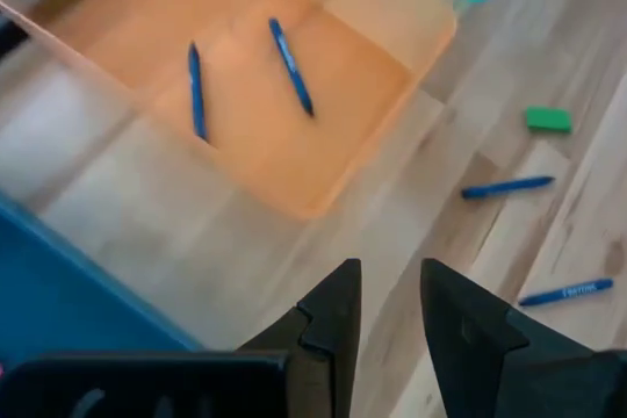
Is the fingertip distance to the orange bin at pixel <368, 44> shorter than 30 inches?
yes

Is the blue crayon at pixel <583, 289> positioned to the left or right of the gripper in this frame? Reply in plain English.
Right for the blue crayon at pixel <583, 289>.

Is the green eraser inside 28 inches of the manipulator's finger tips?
yes

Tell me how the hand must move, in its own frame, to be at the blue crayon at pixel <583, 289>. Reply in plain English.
Move the gripper 6.7 inches to the right, 4.2 inches down and 6.6 inches forward.

